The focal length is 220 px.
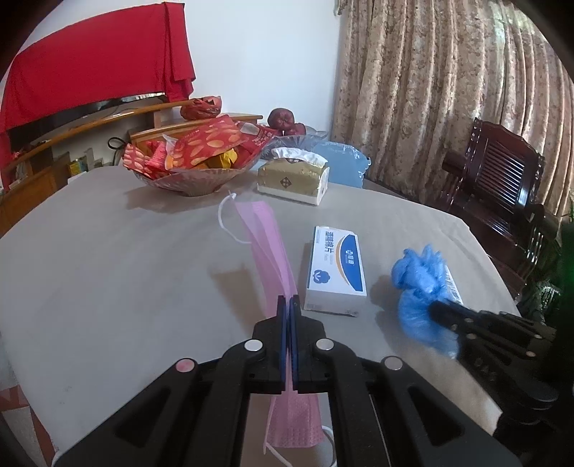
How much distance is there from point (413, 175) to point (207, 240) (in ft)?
6.602

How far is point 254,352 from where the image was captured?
7.2cm

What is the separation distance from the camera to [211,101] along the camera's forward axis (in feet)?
3.456

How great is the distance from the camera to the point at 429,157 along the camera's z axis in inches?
59.23

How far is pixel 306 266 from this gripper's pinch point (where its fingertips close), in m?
0.125

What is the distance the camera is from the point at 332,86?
6.415 feet

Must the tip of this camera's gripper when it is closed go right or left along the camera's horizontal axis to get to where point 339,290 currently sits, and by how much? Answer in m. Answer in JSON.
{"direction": "right", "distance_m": 0.046}

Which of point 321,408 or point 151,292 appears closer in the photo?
point 321,408

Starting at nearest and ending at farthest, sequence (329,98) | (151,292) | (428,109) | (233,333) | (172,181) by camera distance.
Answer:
(233,333)
(151,292)
(172,181)
(428,109)
(329,98)

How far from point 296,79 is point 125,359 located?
2.257 meters

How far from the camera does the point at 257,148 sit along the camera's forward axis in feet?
1.257

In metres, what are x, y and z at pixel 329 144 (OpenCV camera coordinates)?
(0.181, -0.429, 0.862)

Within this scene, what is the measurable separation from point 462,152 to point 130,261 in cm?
208.5

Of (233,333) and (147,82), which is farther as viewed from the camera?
(147,82)

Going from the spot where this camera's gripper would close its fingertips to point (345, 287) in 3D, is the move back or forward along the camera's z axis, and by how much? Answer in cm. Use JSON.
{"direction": "forward", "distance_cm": 5.7}

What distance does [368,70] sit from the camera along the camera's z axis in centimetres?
151.3

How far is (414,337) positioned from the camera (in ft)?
0.513

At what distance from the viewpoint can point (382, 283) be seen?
23.7 centimetres

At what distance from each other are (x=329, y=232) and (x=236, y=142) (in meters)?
0.205

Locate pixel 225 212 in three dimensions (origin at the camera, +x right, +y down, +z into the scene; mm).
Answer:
(-99, -51, 338)

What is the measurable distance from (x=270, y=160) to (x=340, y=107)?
2.198 meters

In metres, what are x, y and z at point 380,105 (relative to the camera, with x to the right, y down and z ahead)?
(0.899, -1.332, 1.669)

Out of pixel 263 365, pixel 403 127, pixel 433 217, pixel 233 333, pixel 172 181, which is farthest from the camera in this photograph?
pixel 403 127

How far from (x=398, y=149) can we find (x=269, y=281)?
211.5cm

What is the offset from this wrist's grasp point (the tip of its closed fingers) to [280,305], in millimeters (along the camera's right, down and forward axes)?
(-3, -4, -21)

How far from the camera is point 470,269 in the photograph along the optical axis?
26.4cm
